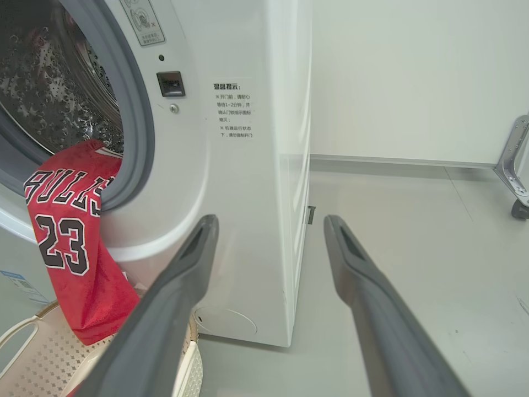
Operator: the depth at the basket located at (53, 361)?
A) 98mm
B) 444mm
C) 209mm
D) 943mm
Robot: B)
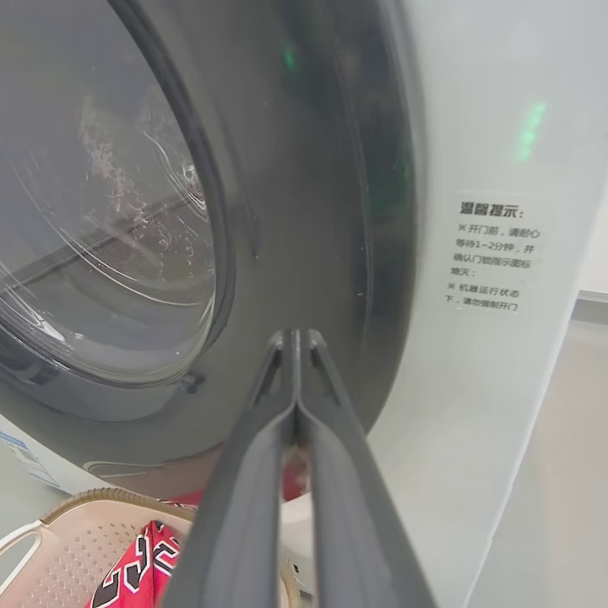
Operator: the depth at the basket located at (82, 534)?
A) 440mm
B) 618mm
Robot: A)
